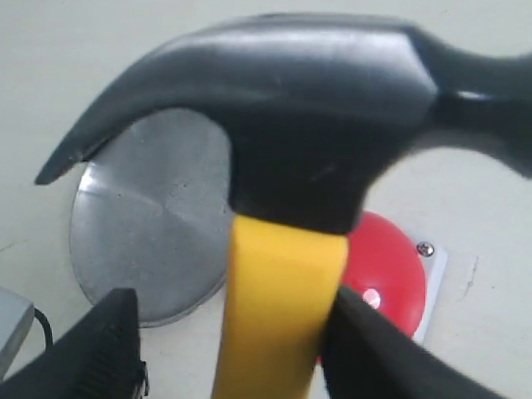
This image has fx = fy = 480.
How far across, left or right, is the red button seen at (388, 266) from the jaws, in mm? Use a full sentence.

I need to move sideways to line up with the red button seen at (388, 266), and the move is 87mm right.

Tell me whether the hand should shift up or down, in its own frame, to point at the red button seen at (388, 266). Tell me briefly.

Move the gripper down.

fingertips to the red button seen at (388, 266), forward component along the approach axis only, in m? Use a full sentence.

To be level with the red button seen at (388, 266), the gripper must still advance 0.126m.

